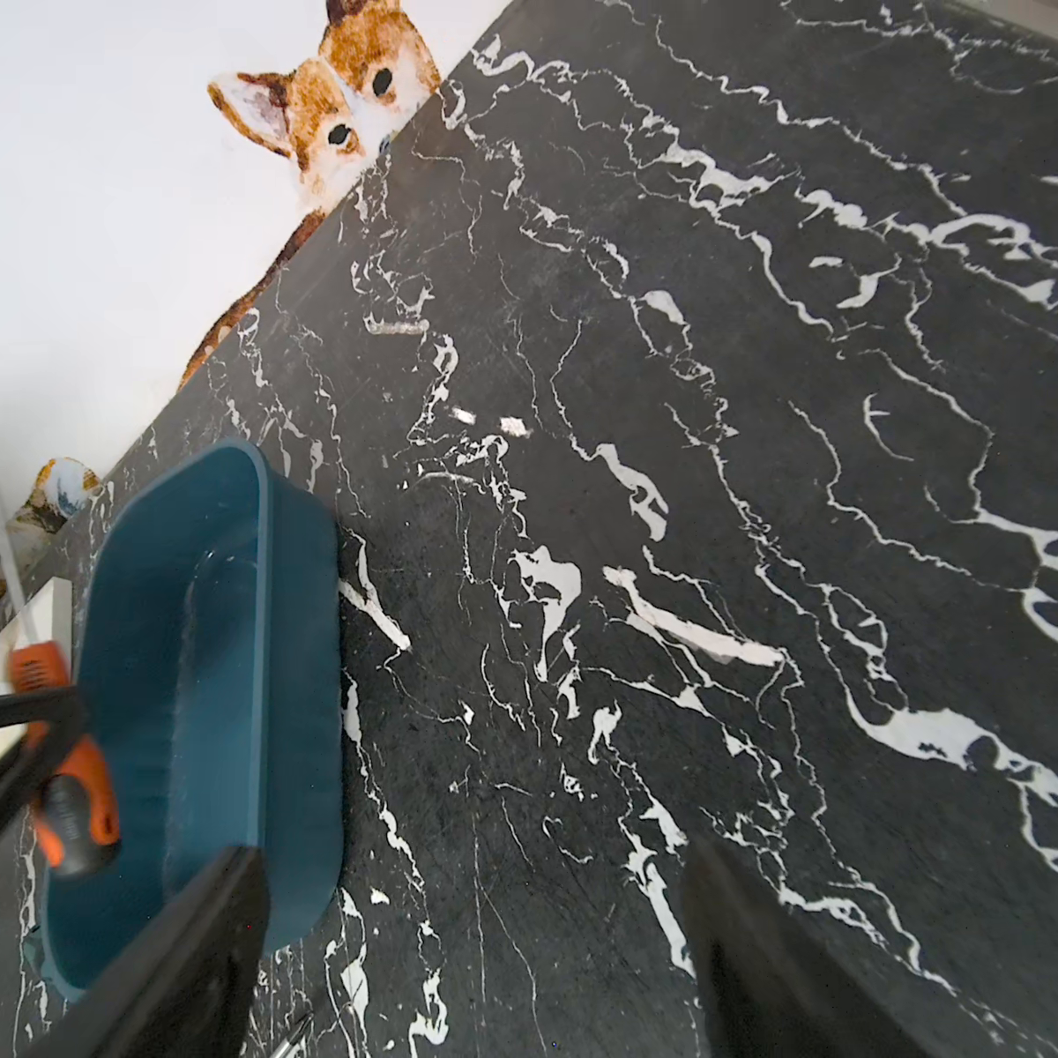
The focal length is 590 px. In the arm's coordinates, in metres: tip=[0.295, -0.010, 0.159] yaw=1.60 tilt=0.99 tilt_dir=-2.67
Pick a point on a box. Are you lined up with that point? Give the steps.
Box: pixel (219, 698)
Going straight down, the gripper lands at: (705, 835)
Gap right in the image: about -0.282 m
Gap up in the image: about 0.064 m
Image right, in the arm's axes = (cos(yaw), sin(yaw)) = (cos(1.60), sin(1.60)) = (-0.029, 1.000)
Image up, in the arm's axes = (-sin(yaw), cos(yaw)) = (-1.000, -0.029)
Move = gap right * image right + gap up * image up = -0.282 * (-0.029, 1.000) + 0.064 * (-1.000, -0.029) = (-0.056, -0.284) m
Goal = tip + move = (0.295, -0.010) + (-0.056, -0.284) = (0.239, -0.294) m
Distance to move = sqrt((-0.056)^2 + (-0.284)^2) = 0.289 m
Lined up (within 0.02 m)? 0.289 >= 0.02, so no
